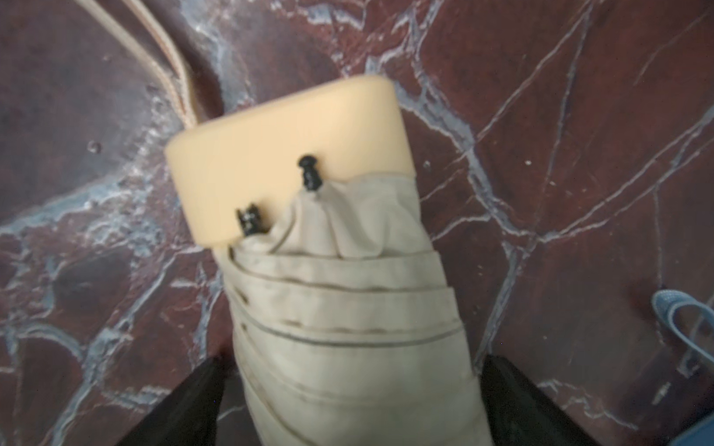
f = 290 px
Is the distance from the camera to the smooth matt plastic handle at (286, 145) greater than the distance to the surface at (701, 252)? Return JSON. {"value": false}
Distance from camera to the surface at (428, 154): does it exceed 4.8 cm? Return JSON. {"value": true}
